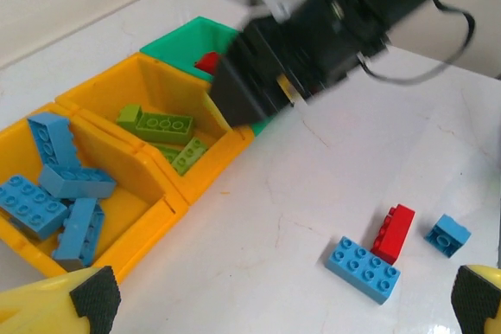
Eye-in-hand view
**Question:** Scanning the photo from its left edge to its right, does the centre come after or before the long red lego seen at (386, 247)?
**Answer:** before

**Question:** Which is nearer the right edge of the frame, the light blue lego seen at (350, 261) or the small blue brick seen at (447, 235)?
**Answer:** the small blue brick

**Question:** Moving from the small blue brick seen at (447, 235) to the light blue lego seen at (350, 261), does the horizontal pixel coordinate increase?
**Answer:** no

